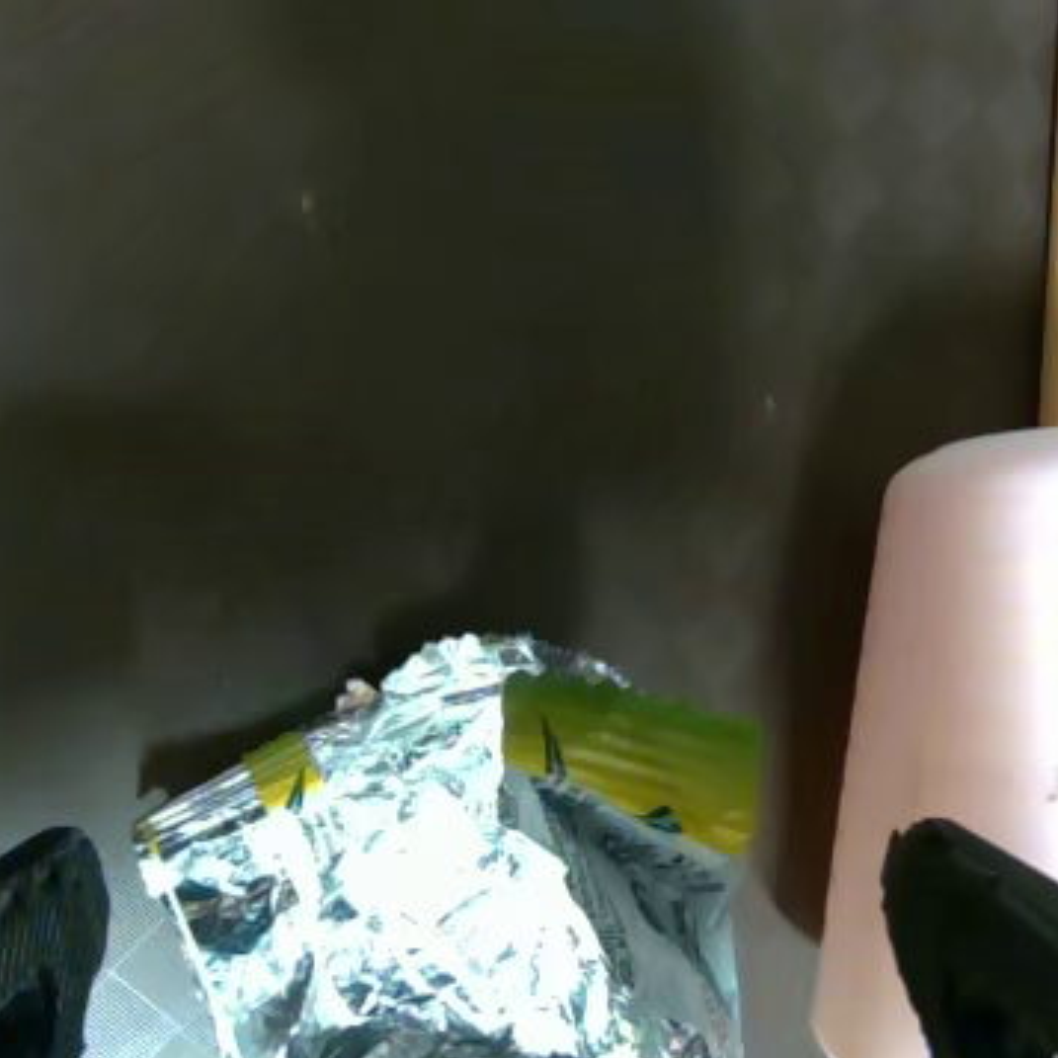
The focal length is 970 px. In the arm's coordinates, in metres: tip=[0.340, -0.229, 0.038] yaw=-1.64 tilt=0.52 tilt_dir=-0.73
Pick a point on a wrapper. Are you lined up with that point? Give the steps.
Wrapper: at (434, 831)
Going straight down, the gripper lands at: (407, 777)
Gap right in the picture ≈ 0.004 m
Gap up in the picture ≈ -0.008 m
Picture right, in the arm's axes = (cos(yaw), sin(yaw)) = (cos(-1.64), sin(-1.64)) = (-0.069, -0.998)
Picture up, in the arm's axes = (-sin(yaw), cos(yaw)) = (0.998, -0.069)
Move = gap right · picture right + gap up · picture up = 0.004 · (-0.069, -0.998) + (-0.008) · (0.998, -0.069) = (-0.008, -0.003) m
New position = tip + move = (0.340, -0.229) + (-0.008, -0.003) = (0.332, -0.232) m
Distance to move = √((-0.008)² + (-0.003)²) = 0.009 m
Lined up (within 0.02 m)? 0.009 < 0.02, so yes
